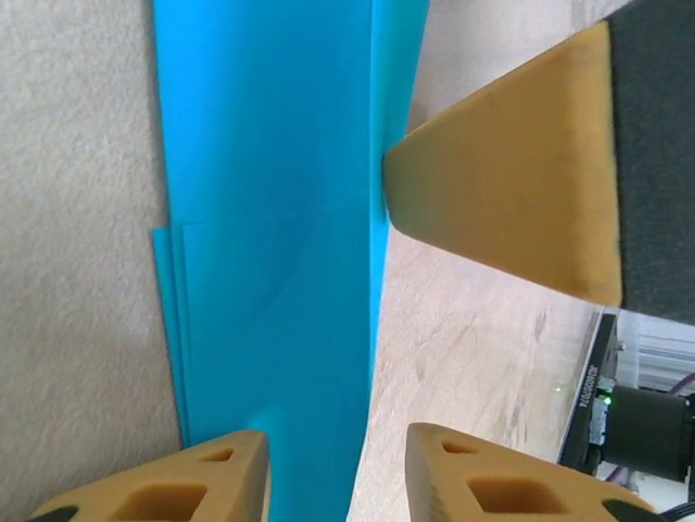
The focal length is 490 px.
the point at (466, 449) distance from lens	0.080 meters
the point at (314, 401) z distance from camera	0.101 meters
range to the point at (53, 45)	0.067 meters
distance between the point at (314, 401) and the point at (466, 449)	0.034 meters
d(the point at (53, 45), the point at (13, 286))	0.034 meters
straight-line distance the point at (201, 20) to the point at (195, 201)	0.029 meters
